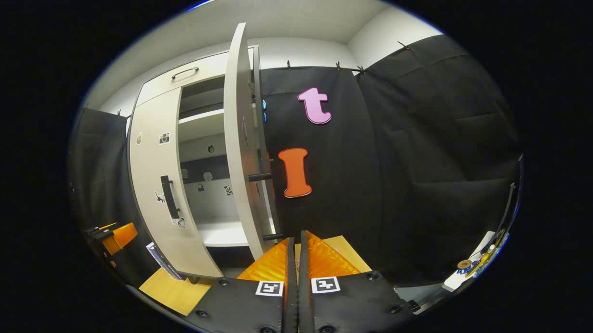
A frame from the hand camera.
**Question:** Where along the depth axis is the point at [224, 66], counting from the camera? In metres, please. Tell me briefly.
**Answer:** It's 0.262 m away.

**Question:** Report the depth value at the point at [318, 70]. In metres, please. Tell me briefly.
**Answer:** Looks like 0.654 m.

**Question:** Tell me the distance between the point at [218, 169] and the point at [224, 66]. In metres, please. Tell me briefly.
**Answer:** I'd say 0.376 m.

